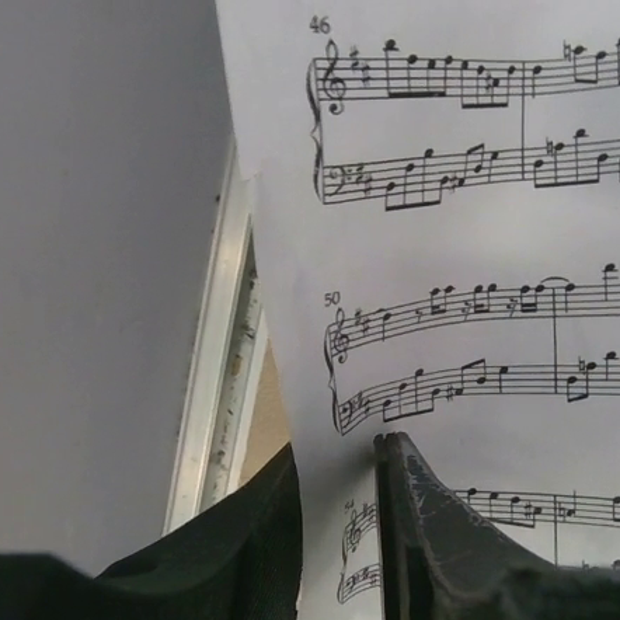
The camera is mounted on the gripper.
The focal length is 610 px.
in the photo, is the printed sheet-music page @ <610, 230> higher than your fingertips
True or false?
true

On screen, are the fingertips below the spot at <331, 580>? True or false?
false

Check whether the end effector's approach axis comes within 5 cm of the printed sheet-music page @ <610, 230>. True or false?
false

